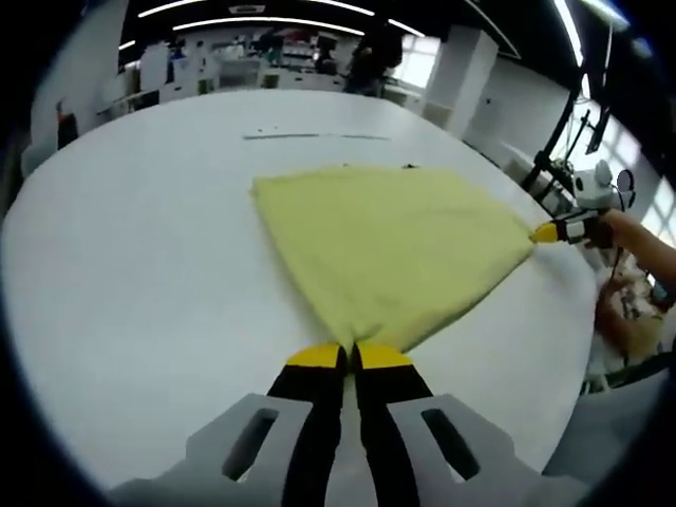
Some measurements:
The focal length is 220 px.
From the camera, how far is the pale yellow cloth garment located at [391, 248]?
Roughly 18.2 centimetres.
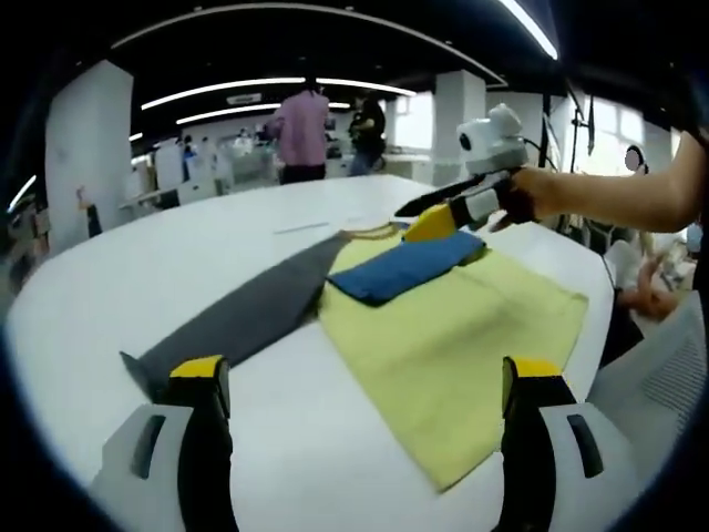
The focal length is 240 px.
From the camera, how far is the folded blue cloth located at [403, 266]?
Roughly 35.2 centimetres.
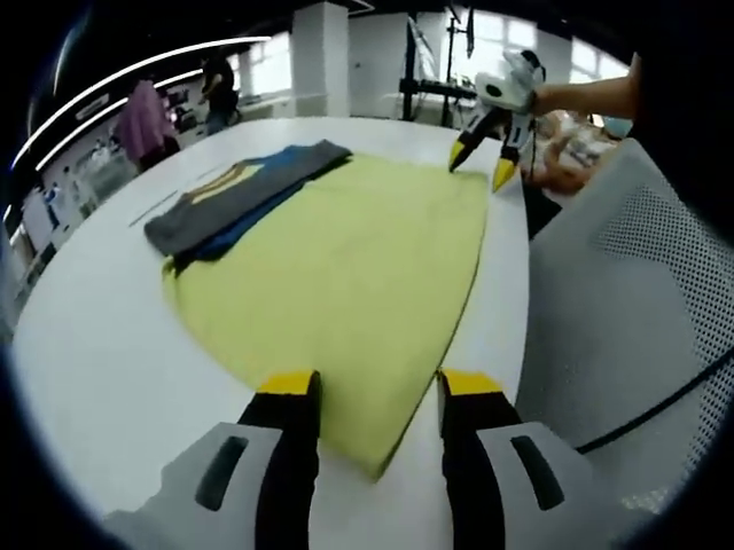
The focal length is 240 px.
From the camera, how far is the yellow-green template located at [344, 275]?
Roughly 18.0 centimetres.
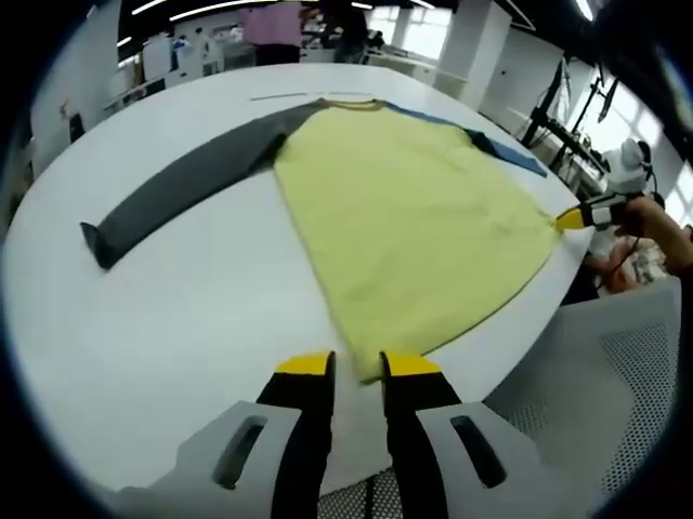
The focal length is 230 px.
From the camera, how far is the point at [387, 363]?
Roughly 9.7 centimetres.
